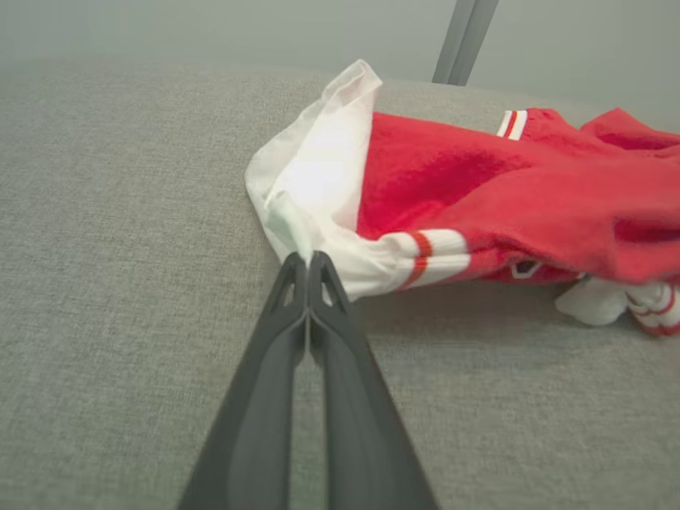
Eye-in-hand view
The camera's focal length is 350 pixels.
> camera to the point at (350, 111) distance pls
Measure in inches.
Around 5.9 inches
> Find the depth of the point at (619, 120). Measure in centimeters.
Around 28.4 centimeters
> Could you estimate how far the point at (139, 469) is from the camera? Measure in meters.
Around 0.107 meters
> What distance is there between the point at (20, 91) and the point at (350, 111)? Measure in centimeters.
Around 30.0 centimeters
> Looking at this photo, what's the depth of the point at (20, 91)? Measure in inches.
Around 9.8 inches
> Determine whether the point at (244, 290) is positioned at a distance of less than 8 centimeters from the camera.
No
